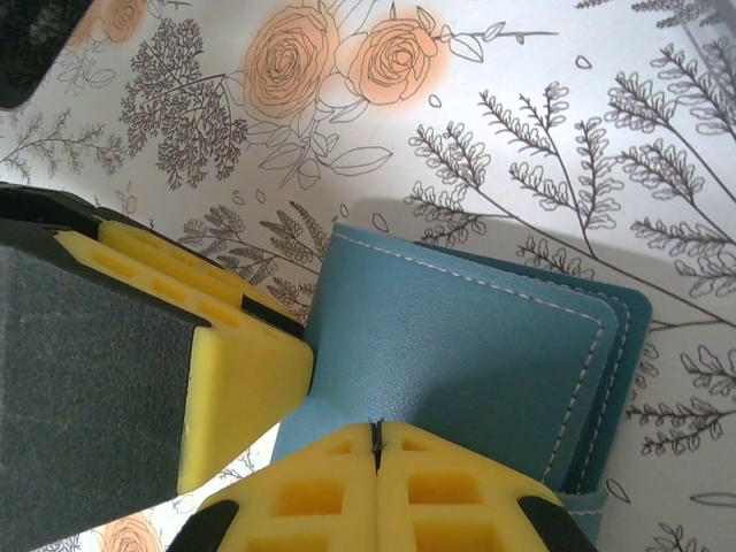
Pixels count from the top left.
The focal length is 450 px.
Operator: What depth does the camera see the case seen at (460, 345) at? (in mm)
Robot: ~96 mm.
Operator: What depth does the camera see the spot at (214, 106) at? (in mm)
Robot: ~168 mm.
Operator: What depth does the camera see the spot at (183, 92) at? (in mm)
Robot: ~177 mm.
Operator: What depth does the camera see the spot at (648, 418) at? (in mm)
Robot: ~96 mm.
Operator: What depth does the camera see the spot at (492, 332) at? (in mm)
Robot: ~93 mm.
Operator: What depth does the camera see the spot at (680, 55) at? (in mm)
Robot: ~97 mm.
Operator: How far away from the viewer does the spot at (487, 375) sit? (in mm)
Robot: ~93 mm.
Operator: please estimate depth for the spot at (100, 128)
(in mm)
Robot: ~204 mm.
